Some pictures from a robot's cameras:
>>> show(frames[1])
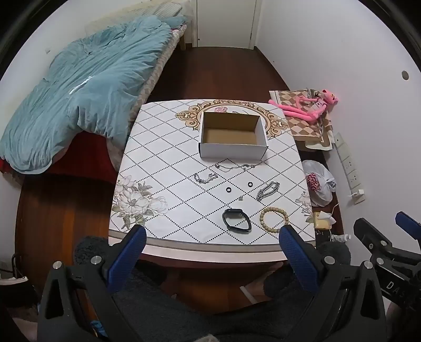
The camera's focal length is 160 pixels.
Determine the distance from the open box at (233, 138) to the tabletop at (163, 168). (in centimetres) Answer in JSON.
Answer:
{"answer_cm": 22.8}
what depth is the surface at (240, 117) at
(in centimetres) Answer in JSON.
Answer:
{"answer_cm": 45.5}
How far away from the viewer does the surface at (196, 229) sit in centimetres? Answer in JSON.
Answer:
{"answer_cm": 37.2}
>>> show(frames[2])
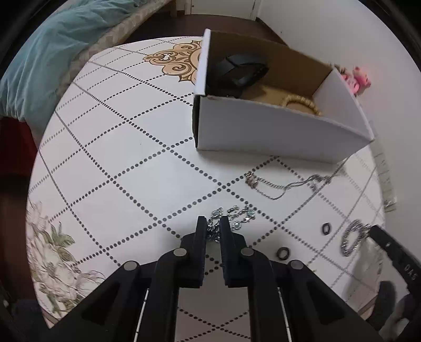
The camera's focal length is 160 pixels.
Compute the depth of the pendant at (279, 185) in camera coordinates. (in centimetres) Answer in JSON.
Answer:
{"answer_cm": 14.7}
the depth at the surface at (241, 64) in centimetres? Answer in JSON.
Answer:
{"answer_cm": 12.7}
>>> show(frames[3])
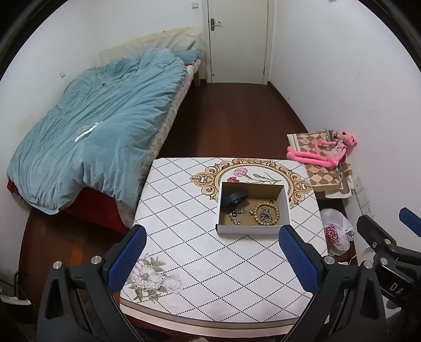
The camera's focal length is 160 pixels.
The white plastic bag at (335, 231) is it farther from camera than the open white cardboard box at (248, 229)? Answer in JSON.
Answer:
{"answer": true}
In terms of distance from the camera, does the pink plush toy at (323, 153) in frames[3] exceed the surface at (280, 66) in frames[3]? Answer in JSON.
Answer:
{"answer": false}
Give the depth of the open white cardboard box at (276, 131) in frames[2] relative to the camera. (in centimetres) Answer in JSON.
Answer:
{"answer_cm": 11.3}
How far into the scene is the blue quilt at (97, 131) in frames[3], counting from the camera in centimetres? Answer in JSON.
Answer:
{"answer_cm": 42.2}
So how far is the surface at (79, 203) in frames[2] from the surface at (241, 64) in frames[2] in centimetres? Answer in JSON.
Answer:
{"answer_cm": 21.0}
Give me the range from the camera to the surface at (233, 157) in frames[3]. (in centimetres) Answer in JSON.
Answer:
{"answer_cm": 119.4}
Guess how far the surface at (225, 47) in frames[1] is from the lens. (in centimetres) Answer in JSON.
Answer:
{"answer_cm": 182.6}
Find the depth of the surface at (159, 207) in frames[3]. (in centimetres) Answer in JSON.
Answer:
{"answer_cm": 45.6}
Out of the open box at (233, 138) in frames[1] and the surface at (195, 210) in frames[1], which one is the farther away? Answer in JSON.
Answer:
{"answer": "open box at (233, 138) in frames[1]"}
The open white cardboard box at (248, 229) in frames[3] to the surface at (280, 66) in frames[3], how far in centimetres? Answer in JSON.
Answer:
{"answer_cm": 211.5}
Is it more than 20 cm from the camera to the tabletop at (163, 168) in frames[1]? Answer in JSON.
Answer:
{"answer": true}
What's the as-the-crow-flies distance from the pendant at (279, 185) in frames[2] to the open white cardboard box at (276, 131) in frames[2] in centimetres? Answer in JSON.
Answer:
{"answer_cm": 5.7}
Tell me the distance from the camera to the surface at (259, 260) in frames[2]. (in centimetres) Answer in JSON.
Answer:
{"answer_cm": 7.0}
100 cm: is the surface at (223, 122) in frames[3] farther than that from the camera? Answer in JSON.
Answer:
{"answer": true}
